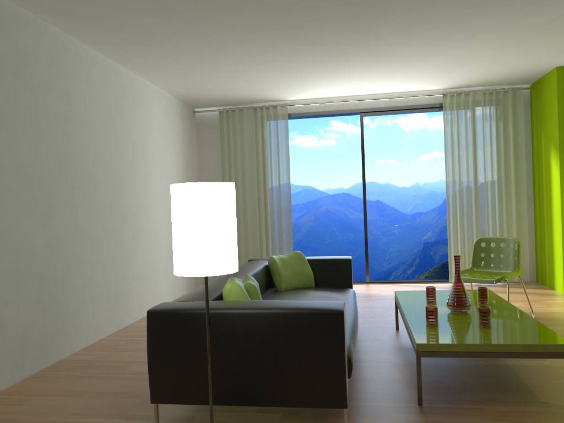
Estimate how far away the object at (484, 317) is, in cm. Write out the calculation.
Edge pixels: (483, 306), (484, 328)
True span ≈ 13.5 cm
Span in pixels = √((484 - 483)² + (328 - 306)²) = 22 px
Focal length ≈ 490 px
Distance = focal length · true span / span in pixels = 490 · 13.5 / 22 = 300.7 cm
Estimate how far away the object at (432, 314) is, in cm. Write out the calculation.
Edge pixels: (431, 305), (432, 326)
True span ≈ 13.3 cm
Span in pixels = √((432 - 431)² + (326 - 305)²) = 21 px
Distance = focal length · true span / span in pixels = 490 · 13.3 / 21 = 310.3 cm
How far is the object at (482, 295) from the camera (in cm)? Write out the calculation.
Edge pixels: (482, 286), (482, 305)
True span ≈ 14.4 cm
Span in pixels = 305 - 286 = 19 px
Distance = focal length · true span / span in pixels = 490 · 14.4 / 19 = 371.4 cm
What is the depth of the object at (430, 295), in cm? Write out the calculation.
Edge pixels: (430, 286), (431, 305)
True span ≈ 14.7 cm
Span in pixels = √((431 - 430)² + (305 - 286)²) = 19 px
Distance = focal length · true span / span in pixels = 490 · 14.7 / 19 = 379.1 cm
